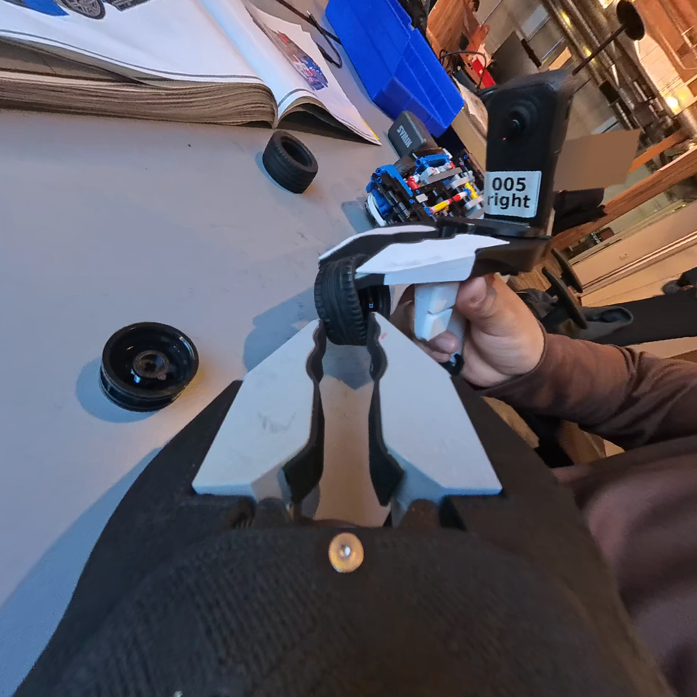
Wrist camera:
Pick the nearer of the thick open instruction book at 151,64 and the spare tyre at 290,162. thick open instruction book
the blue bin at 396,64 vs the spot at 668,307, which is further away spot at 668,307
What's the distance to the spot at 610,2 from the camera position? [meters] 4.498
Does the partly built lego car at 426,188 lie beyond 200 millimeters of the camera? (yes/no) Yes.
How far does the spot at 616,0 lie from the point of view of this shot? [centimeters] 443.4
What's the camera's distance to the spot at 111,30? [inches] 6.6
